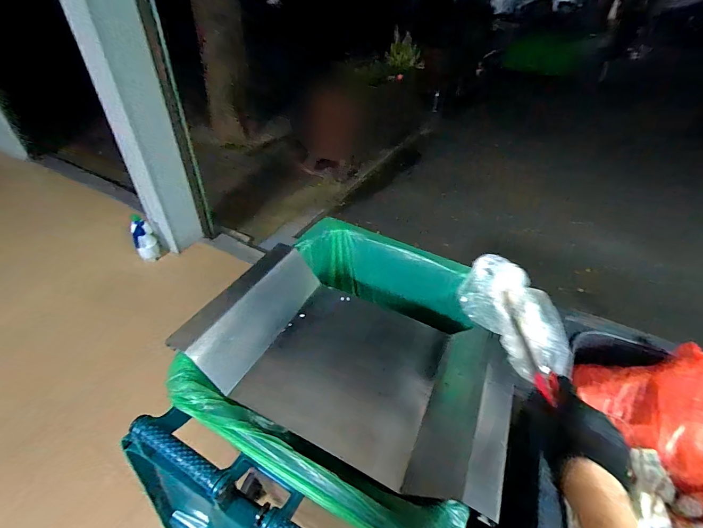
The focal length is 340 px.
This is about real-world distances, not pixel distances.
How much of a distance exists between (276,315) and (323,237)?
0.256 meters

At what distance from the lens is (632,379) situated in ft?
2.064

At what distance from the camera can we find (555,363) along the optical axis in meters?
0.519

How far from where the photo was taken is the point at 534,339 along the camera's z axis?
502mm

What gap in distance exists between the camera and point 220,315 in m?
0.716

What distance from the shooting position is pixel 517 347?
536mm

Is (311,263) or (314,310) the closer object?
(314,310)

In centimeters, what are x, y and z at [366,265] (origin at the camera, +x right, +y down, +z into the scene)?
(4.6, 0.4, 102.4)

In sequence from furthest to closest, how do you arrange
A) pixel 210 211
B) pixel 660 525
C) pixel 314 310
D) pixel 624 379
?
pixel 210 211, pixel 314 310, pixel 624 379, pixel 660 525

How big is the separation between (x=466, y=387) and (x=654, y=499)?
0.303 meters

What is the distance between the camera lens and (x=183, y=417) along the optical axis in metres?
0.588

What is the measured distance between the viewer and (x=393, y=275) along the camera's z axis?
1.029m

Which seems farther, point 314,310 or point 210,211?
point 210,211

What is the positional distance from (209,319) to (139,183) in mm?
1750

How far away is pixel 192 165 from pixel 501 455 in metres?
2.195

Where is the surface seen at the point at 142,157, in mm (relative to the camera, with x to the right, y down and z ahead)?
(-1297, -663, 2097)

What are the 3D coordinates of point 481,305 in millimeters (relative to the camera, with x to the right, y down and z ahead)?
(237, 75, 614)

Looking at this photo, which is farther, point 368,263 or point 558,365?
point 368,263

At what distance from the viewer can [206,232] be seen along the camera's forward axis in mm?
2632

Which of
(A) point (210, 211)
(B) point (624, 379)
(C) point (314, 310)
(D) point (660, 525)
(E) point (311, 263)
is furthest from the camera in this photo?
(A) point (210, 211)

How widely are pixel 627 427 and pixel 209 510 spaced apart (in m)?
0.934

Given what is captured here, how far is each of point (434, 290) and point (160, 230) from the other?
6.406 feet

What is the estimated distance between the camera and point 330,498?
0.482 metres
